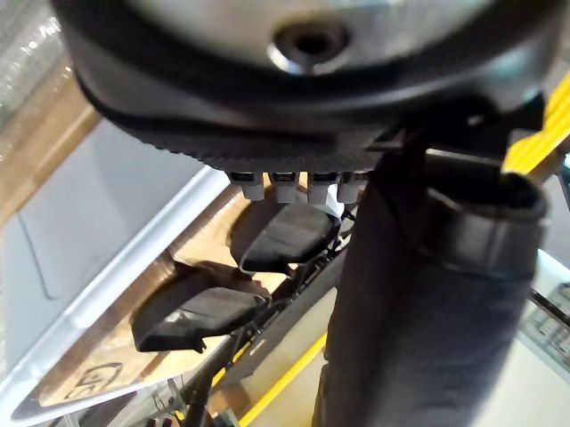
**Out of the spot at pixel (10, 388) and the spot at pixel (472, 223), which one is the farther away? Answer in a sentence.**
The spot at pixel (10, 388) is more distant.

**The spot at pixel (297, 147) and the spot at pixel (257, 216): which of them is farther from the lens? Answer in a sentence.**
The spot at pixel (257, 216) is the farther one.

**What distance is there between the spot at pixel (425, 51) and the spot at pixel (297, 147)? Tell me briefly.**
About 2.9 cm.

